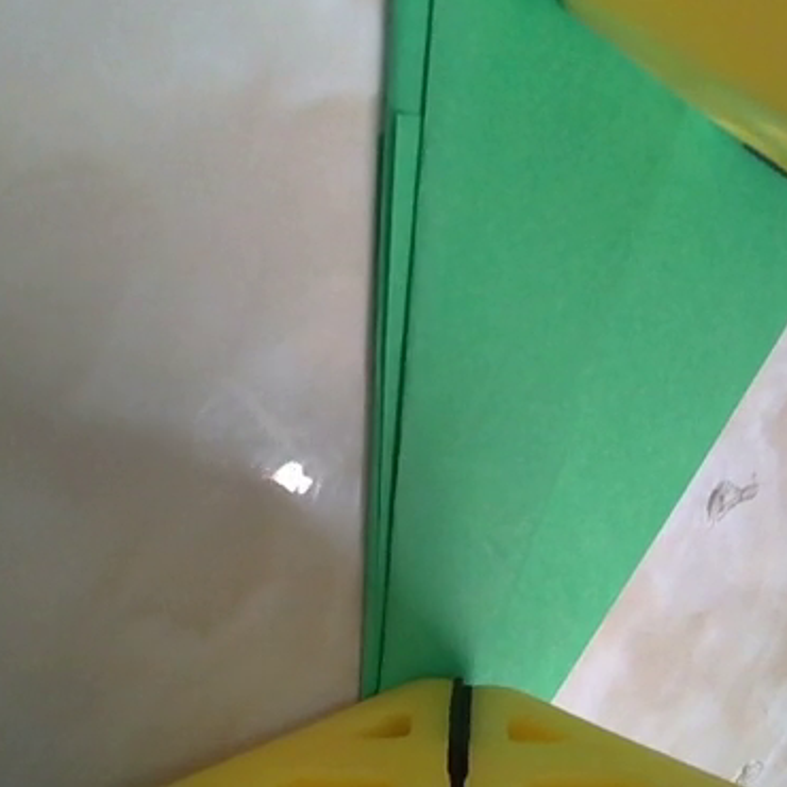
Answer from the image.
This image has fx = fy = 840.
Looking at the image, is the folded green paper seen at x=575, y=396 situated on the gripper's left or right?

Right, that's it.

Along the gripper's forward direction, how far do the fingertips have left to the folded green paper seen at x=575, y=396?

The folded green paper seen at x=575, y=396: 1.8 centimetres.

In the eye-in-hand camera, how far vertically is the folded green paper seen at x=575, y=396 from the gripper's approach line?

That's 3.3 centimetres up, gripper frame.

